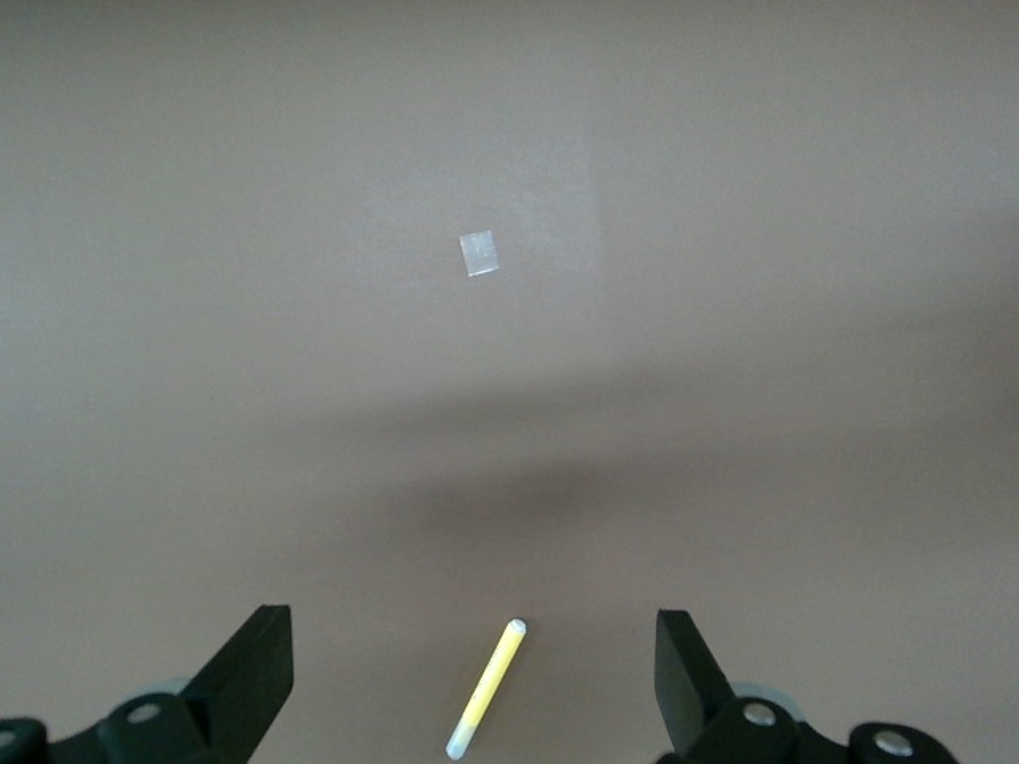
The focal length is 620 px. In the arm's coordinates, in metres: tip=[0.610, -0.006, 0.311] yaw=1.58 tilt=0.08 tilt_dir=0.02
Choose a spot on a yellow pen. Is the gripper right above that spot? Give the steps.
Yellow pen: pixel (515, 629)
Spot straight below the gripper: (500, 398)
Gap right in the picture ≈ 0.006 m
Gap up in the picture ≈ -0.190 m
Picture right, in the arm's axes = (cos(yaw), sin(yaw)) = (cos(1.58), sin(1.58)) = (-0.009, 1.000)
Picture up, in the arm's axes = (-sin(yaw), cos(yaw)) = (-1.000, -0.009)
Move = gap right × picture right + gap up × picture up = 0.006 × (-0.009, 1.000) + (-0.190) × (-1.000, -0.009) = (0.190, 0.008) m
New position = tip + move = (0.610, -0.006) + (0.190, 0.008) = (0.800, 0.002) m
Distance to move = √(0.190² + 0.008²) = 0.190 m
Lined up (within 0.02 m)? 0.190 ≥ 0.02, so no
